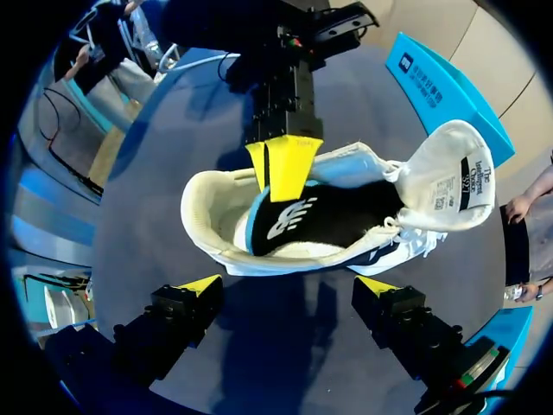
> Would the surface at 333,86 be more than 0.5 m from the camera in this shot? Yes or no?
No
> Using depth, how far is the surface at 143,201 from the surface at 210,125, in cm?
15.7 cm
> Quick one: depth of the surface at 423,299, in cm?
6.0 cm
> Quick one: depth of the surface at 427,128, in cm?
27.5 cm
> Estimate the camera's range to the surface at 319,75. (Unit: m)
0.305 m
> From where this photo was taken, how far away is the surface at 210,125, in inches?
9.7 in
